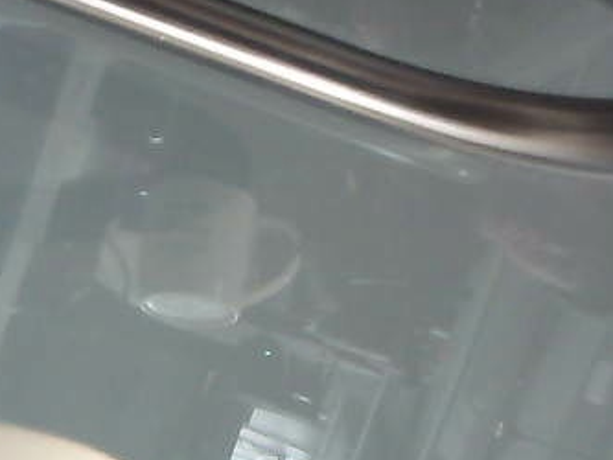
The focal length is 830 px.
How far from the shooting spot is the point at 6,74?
0.358 m

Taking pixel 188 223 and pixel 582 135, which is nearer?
pixel 582 135

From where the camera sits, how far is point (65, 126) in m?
0.359

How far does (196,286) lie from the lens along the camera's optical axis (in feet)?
1.187

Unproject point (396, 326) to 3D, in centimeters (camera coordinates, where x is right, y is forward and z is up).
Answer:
(3.9, 36.3, -4.2)

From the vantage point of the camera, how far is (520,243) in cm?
36.0

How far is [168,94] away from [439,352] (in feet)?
0.528

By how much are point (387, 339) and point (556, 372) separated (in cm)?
7.4

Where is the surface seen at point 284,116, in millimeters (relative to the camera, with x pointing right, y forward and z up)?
(-9, 357, 48)

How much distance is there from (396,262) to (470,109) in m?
0.106

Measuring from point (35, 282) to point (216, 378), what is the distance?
0.090 meters

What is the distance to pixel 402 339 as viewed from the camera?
36.3 cm

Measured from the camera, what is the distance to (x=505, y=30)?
0.351m

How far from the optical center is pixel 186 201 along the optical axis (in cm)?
36.0

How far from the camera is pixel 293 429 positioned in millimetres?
366

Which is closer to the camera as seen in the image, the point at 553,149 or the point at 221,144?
the point at 553,149

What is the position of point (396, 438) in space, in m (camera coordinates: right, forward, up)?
(0.039, 0.367, -0.091)

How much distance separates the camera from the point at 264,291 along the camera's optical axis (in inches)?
14.24

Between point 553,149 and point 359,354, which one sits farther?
point 359,354

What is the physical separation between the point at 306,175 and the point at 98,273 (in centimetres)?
10.0
